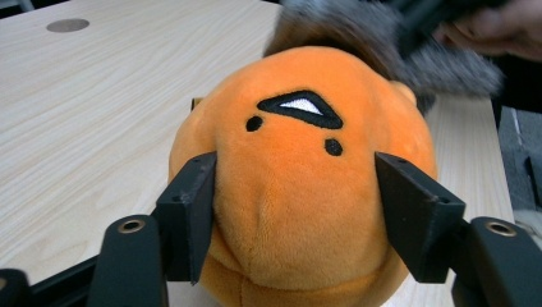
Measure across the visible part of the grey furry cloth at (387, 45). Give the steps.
Real size ≈ 12.9 cm
Edge pixels: (280, 18), (500, 75)
Apparent size = √((500 - 280)² + (75 - 18)²) = 227 px
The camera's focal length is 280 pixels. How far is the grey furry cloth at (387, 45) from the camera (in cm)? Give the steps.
Distance = focal length · real size / apparent size = 280 · 12.9 / 227 = 15.9 cm
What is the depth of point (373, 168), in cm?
8.7
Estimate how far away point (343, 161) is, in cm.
8.2
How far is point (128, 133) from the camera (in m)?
0.225
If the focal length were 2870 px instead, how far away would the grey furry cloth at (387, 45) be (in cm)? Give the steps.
Distance = focal length · real size / apparent size = 2870 · 12.9 / 227 = 163.1 cm
